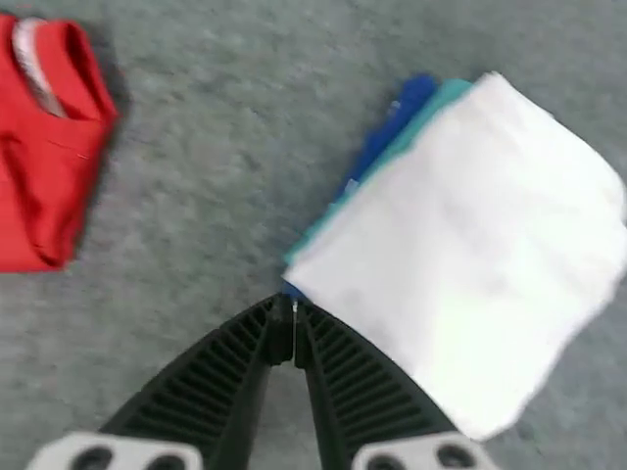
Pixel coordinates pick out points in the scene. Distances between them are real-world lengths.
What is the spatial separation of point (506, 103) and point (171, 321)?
22.8 centimetres

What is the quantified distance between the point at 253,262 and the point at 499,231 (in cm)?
14.3

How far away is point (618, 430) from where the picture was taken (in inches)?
12.95

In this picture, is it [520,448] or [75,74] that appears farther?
[520,448]

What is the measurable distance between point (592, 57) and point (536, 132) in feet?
0.435

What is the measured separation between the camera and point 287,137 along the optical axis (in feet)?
0.912

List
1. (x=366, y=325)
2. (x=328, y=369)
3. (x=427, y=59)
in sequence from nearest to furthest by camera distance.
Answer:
(x=328, y=369), (x=366, y=325), (x=427, y=59)

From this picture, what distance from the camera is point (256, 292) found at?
275mm

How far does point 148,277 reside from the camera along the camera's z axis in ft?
0.861

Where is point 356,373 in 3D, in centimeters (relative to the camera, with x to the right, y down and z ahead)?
(1.0, 3.1, 9.8)

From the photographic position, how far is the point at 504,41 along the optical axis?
307 millimetres

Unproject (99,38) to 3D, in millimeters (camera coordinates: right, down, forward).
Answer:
(-121, -111, 257)

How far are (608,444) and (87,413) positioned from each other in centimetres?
36.1

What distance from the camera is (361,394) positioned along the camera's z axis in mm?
92

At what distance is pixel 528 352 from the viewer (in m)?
0.240

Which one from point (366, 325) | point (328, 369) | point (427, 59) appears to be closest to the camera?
point (328, 369)

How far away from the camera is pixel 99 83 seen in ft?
0.801

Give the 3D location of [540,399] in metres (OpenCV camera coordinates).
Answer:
(0.163, 0.120, 0.316)

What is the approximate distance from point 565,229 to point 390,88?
0.444 feet

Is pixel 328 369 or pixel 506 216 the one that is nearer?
pixel 328 369

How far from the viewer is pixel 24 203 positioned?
233 mm

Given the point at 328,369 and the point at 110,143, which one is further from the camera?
the point at 110,143
